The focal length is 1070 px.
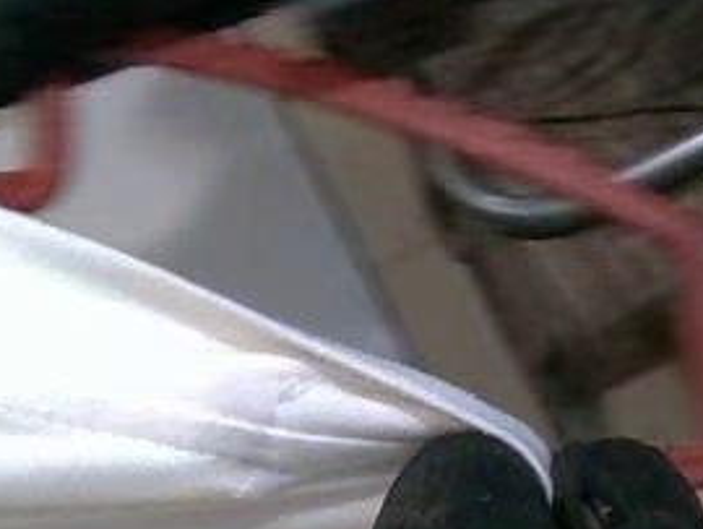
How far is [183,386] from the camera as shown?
0.095 metres

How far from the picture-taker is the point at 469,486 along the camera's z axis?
82mm

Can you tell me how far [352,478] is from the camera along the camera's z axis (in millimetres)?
96

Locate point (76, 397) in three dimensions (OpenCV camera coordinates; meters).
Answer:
(-0.024, 0.012, 0.095)

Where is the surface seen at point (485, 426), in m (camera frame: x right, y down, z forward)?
(0.011, 0.014, 0.088)

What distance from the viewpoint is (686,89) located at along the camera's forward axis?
1.739ft

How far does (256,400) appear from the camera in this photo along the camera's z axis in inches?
3.70

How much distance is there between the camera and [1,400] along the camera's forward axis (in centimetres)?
9.6

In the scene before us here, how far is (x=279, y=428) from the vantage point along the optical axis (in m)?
0.094

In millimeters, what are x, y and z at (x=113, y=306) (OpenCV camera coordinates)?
(-21, 4, 98)

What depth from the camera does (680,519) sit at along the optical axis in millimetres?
74

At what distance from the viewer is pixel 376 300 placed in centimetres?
103.5
